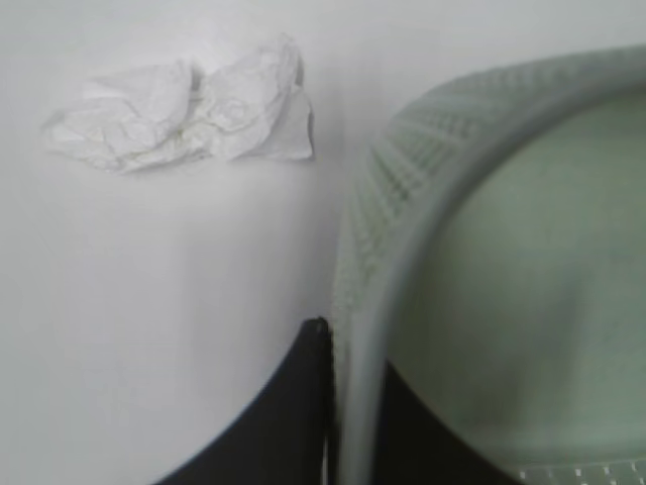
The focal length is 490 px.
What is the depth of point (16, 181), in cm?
20.0
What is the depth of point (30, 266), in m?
0.208
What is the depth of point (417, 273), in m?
0.151
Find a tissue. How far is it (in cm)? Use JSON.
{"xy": [157, 115], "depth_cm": 17.9}
